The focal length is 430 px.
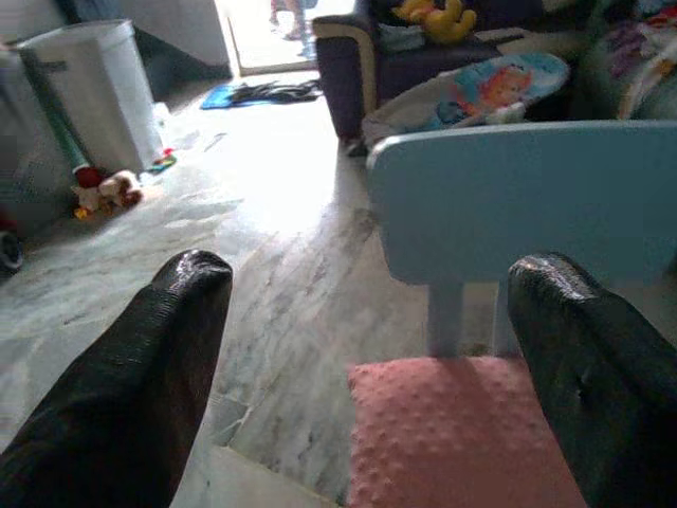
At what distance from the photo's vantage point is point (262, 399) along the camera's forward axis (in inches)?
37.33

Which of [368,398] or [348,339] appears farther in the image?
[348,339]

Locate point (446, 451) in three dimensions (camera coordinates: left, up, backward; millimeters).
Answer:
(-111, -213, -464)

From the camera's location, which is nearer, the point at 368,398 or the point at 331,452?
the point at 368,398

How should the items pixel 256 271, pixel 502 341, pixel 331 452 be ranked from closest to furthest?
1. pixel 502 341
2. pixel 331 452
3. pixel 256 271

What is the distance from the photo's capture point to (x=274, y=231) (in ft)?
4.640

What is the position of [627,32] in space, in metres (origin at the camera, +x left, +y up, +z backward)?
(-0.794, 0.617, -1.211)

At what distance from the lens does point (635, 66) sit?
1.141 metres

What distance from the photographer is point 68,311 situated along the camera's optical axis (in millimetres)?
1214

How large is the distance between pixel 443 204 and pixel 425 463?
27.8 centimetres

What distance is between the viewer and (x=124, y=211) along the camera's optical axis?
1597mm

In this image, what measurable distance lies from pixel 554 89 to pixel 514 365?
1.061 meters

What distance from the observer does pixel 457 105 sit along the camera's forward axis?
150.7 centimetres

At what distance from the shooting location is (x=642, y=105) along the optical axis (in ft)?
3.585

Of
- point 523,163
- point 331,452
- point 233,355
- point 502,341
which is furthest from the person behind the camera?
point 233,355

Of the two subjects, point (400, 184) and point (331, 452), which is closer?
point (400, 184)

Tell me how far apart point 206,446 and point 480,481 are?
0.632 metres

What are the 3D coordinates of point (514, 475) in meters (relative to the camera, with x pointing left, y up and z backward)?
(-0.174, -0.227, -0.439)

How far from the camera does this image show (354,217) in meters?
1.430

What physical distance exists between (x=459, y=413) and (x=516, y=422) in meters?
0.061

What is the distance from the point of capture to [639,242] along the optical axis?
19.04 inches

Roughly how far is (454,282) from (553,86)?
3.490 ft

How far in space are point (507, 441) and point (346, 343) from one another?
0.602 metres
